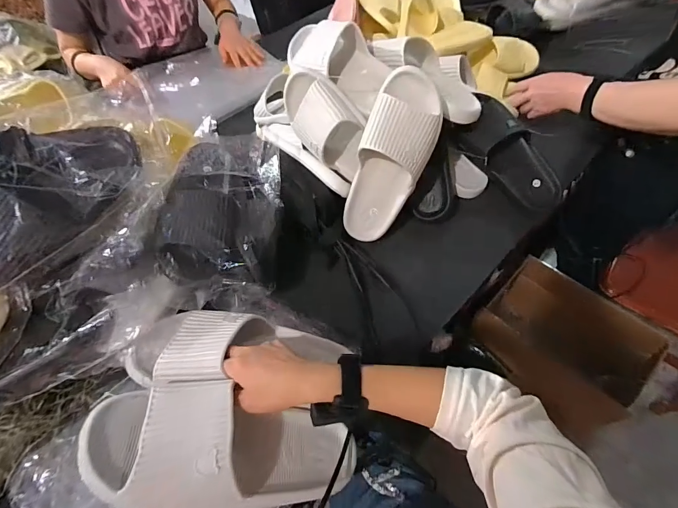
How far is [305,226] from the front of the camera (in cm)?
61.5

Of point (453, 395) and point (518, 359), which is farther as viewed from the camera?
point (518, 359)

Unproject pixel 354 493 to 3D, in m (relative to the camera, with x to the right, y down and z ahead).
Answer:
(0.026, 0.393, 0.581)

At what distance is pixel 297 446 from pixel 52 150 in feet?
1.586

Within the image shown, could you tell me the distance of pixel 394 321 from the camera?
0.563 meters

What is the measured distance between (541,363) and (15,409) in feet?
4.507

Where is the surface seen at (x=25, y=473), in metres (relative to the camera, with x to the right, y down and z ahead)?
(-0.385, 0.271, 0.433)

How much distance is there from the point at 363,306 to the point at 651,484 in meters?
1.194

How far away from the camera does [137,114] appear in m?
0.573

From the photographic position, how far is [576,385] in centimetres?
117.4

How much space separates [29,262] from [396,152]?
1.623ft

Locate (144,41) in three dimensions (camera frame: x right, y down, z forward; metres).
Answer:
(-0.545, -0.595, 0.985)

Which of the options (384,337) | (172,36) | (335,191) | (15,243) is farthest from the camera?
(172,36)

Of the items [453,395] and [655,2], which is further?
[655,2]

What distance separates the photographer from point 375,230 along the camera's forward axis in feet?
2.044

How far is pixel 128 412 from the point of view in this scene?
371 mm

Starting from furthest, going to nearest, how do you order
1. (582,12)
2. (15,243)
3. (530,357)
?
(530,357) > (582,12) > (15,243)

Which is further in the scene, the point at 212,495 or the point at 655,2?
the point at 655,2

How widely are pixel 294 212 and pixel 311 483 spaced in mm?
395

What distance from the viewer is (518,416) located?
329 mm

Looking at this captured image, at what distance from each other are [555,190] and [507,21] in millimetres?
585

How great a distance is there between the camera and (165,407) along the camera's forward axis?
0.352m

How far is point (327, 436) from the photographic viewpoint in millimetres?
430
